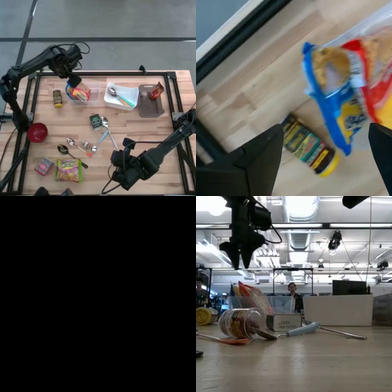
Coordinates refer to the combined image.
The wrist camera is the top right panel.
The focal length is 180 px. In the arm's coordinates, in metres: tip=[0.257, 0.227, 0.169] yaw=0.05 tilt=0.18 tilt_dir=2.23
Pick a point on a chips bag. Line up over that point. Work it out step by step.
Chips bag: pixel (368, 101)
Where the gripper would land: (327, 104)
Error right in the picture ≈ 0.040 m
Error up in the picture ≈ 0.004 m
Picture right, in the arm's axes = (cos(yaw), sin(yaw)) = (cos(0.05), sin(0.05)) = (0.999, 0.050)
Picture up, in the arm's axes = (-sin(yaw), cos(yaw)) = (-0.050, 0.999)
Move = error right × picture right + error up × picture up = 0.040 × (0.999, 0.050) + 0.004 × (-0.050, 0.999) = (0.040, 0.006) m
Target = tip + move = (0.257, 0.227) + (0.040, 0.006) = (0.297, 0.233) m
Length of the move = √(0.040² + 0.006²) = 0.040 m
Already lined up (within 0.02 m)? 0.040 ≥ 0.02, so no
